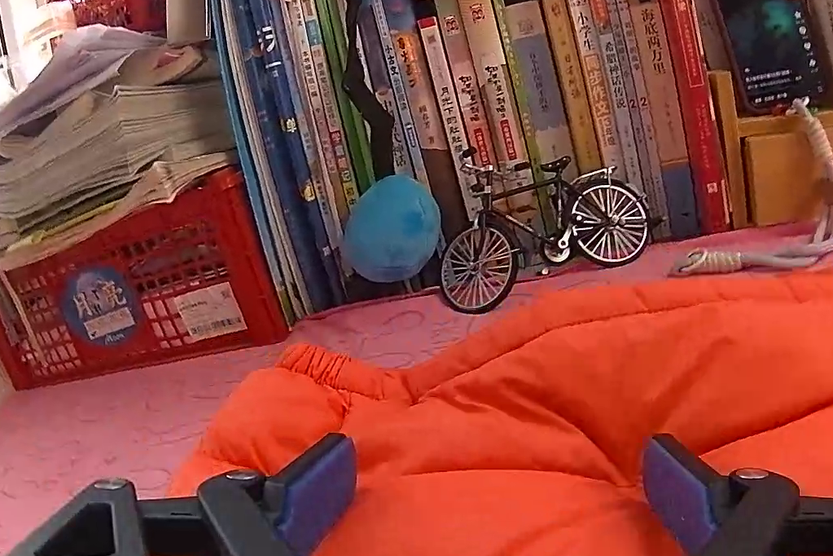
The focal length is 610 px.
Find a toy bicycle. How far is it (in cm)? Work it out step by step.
Location: (598, 214)
Opposite edges: (463, 230), (646, 246)
Apparent size = √((646 − 463)² + (246 − 230)²) = 184 px
Real size ≈ 13.6 cm
Depth = focal length × real size / apparent size = 610 × 13.6 / 184 = 45.1 cm
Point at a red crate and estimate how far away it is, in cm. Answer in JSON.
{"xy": [164, 284], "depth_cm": 44.6}
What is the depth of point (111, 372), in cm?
47.8
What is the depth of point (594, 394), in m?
0.168
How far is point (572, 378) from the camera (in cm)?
17.0
